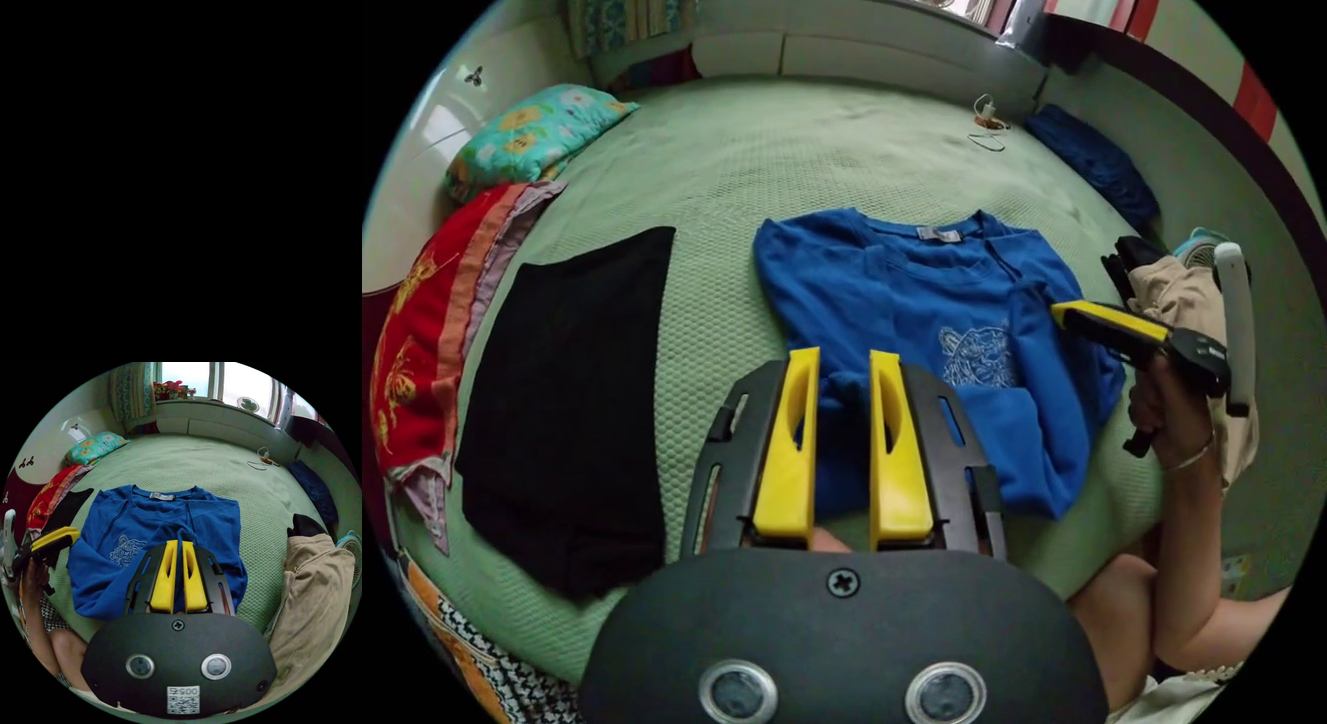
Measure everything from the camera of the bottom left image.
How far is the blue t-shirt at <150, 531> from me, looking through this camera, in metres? Approximately 0.259 metres.
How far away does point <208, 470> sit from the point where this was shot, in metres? Approximately 0.406 metres.
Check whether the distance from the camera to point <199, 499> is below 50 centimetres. Yep.
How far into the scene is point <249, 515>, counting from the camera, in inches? Approximately 11.4 inches.
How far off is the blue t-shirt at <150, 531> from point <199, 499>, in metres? Approximately 0.172 metres.
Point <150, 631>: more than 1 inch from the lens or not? Yep.
